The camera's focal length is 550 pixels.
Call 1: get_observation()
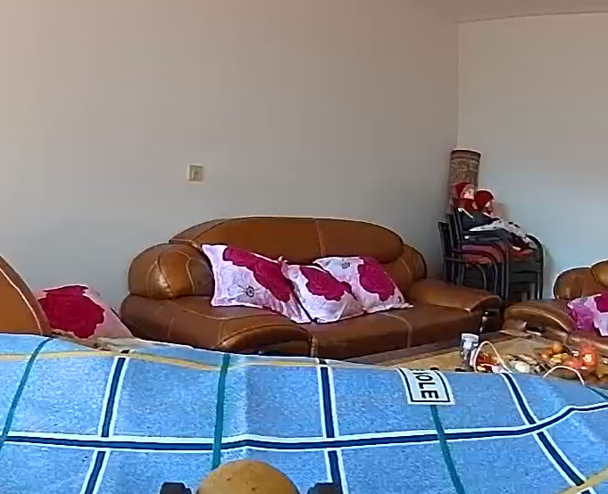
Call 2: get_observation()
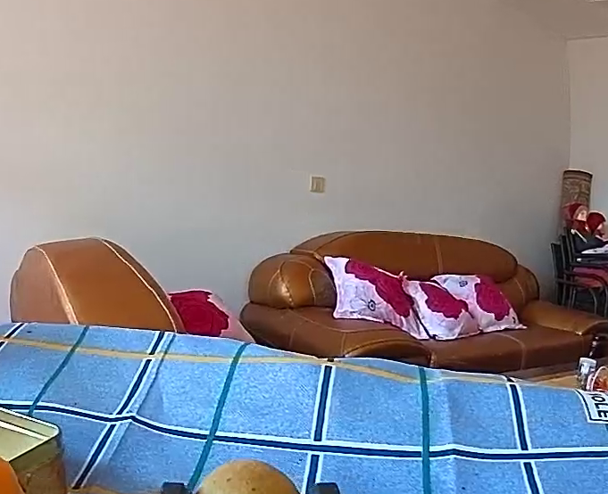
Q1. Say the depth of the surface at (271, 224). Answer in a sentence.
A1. The photo places the surface at (271, 224) at a depth of 2.94 meters.

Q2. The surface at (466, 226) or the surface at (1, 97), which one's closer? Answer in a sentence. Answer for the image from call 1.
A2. Measured from the camera, the closer of the surface at (1, 97) and the surface at (466, 226) is the surface at (1, 97).

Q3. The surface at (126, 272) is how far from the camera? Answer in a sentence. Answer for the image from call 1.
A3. The photo places the surface at (126, 272) at a depth of 2.75 meters.

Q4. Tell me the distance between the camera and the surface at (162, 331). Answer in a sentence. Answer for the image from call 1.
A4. The photo places the surface at (162, 331) at a depth of 2.31 meters.

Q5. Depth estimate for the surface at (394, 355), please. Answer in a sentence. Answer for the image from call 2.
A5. In camera coordinates, the surface at (394, 355) has a depth of 2.21 meters.

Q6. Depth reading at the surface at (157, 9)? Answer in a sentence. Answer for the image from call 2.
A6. The surface at (157, 9) has a depth from the camera of 2.55 meters.

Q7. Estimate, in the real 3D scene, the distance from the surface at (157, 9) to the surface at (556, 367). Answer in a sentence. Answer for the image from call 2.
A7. The estimated distance from the surface at (556, 367) to the surface at (157, 9) is 2.78 meters.

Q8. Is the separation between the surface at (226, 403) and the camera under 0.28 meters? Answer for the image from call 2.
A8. Nope

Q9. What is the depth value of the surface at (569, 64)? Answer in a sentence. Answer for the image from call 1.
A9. The distance between the lens and the surface at (569, 64) is 3.84 meters.

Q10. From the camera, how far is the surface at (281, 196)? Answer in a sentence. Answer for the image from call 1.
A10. The distance between the lens and the surface at (281, 196) is 3.38 meters.

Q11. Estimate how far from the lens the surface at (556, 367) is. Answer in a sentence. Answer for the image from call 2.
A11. The z-distance from the camera to the surface at (556, 367) is 2.72 meters.

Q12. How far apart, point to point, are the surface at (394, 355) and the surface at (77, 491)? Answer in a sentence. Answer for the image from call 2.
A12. The real-world distance between the surface at (394, 355) and the surface at (77, 491) is approximately 2.00 meters.

